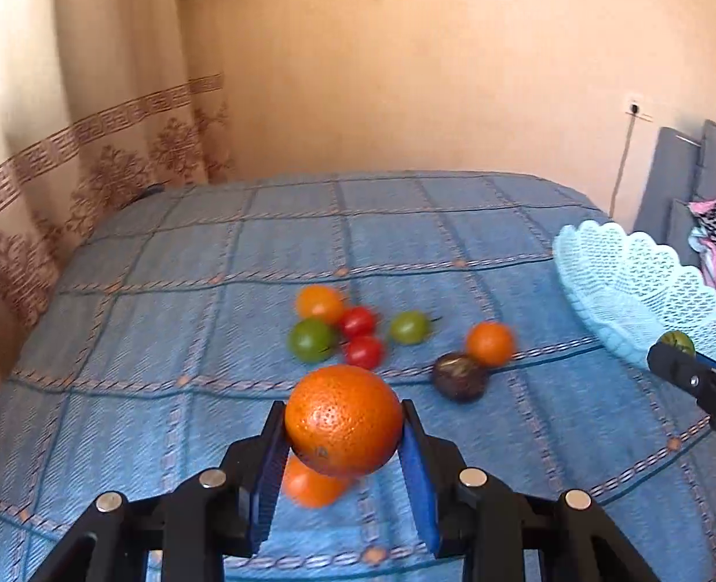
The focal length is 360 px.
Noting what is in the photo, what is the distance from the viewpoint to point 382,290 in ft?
1.106

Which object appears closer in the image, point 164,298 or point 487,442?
point 487,442

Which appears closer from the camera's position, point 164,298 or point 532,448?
point 532,448

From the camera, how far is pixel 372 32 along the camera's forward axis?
0.878 metres

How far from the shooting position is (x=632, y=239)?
1.076ft

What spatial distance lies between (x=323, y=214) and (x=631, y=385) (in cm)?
39.6

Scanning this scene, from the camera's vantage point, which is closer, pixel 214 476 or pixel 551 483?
pixel 214 476

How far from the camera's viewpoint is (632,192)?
3.917ft

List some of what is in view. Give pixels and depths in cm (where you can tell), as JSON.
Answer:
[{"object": "socket", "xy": [634, 108]}, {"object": "basket", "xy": [630, 290], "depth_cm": 32.4}, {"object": "small orange", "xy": [488, 342], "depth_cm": 24.7}, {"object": "dark brown fruit", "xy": [459, 377], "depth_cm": 23.4}]

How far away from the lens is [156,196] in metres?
0.541

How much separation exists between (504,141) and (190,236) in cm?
110.1

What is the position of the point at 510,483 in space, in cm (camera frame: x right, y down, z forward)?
(9.9, 12.1, 18.9)

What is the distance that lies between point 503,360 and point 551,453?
79 mm

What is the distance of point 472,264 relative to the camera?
0.372 m

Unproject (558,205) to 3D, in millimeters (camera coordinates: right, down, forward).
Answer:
(314, -139, 485)

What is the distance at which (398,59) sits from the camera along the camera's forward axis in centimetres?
93.5

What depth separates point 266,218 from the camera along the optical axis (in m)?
0.443

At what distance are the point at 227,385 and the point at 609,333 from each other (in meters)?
0.294
